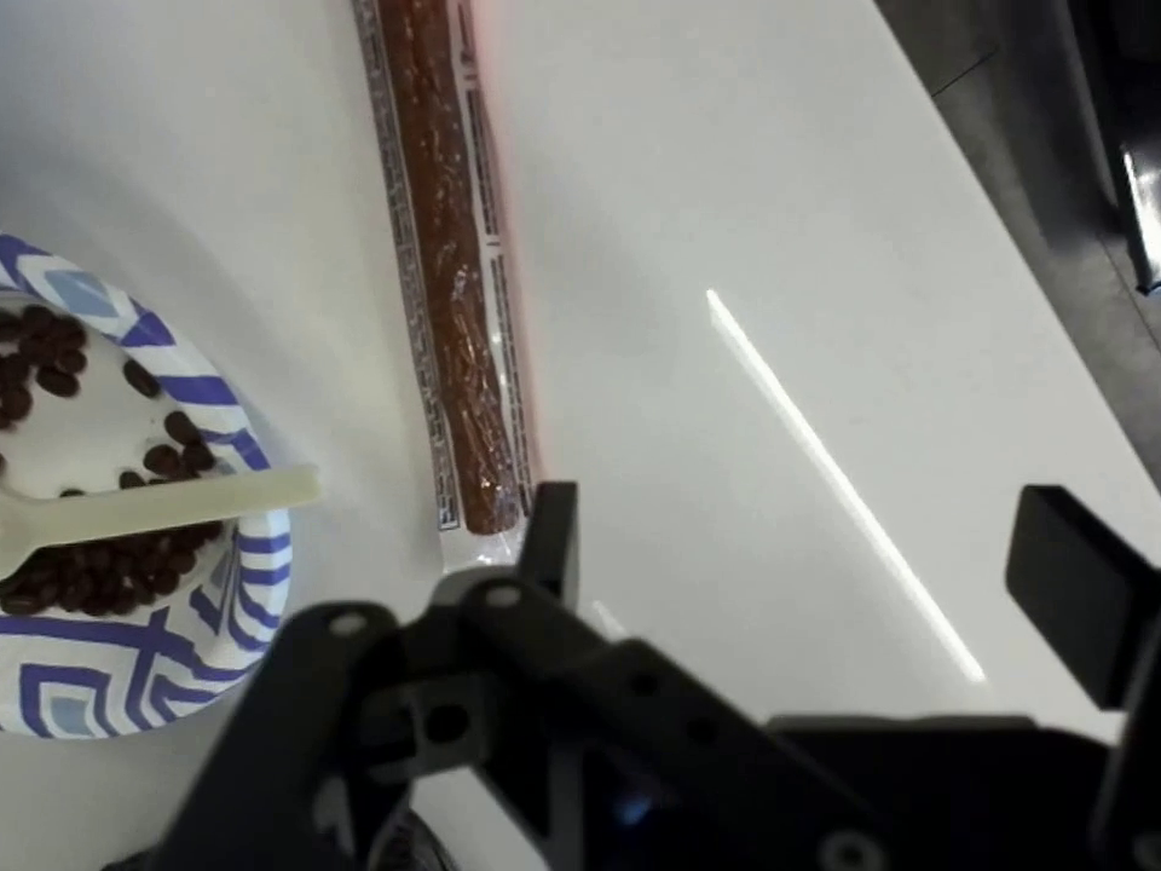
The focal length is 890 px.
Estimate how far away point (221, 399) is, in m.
0.212
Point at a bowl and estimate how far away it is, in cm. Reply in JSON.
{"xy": [82, 434], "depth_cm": 25.4}
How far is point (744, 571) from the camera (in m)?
0.266
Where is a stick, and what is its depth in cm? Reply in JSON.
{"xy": [452, 267], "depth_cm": 22.0}
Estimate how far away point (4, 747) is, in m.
0.309
